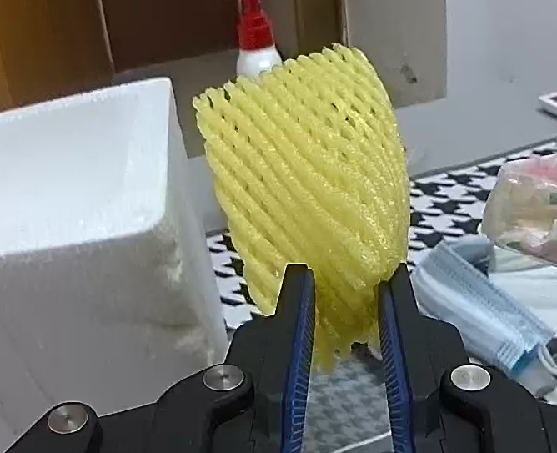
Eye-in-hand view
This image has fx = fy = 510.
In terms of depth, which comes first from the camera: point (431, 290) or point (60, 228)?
point (60, 228)
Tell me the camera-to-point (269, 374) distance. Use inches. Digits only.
3.5
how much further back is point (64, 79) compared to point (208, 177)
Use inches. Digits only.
57.7
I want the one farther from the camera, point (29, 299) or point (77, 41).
point (77, 41)
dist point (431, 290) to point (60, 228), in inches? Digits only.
8.1
